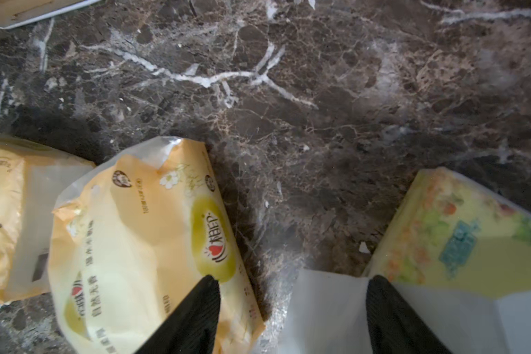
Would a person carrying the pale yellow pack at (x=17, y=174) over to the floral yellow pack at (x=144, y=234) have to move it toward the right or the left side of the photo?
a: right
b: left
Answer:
a
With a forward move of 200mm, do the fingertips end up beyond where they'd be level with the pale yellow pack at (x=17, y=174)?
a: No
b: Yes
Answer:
b
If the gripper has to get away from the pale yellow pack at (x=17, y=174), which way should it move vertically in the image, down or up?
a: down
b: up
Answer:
a
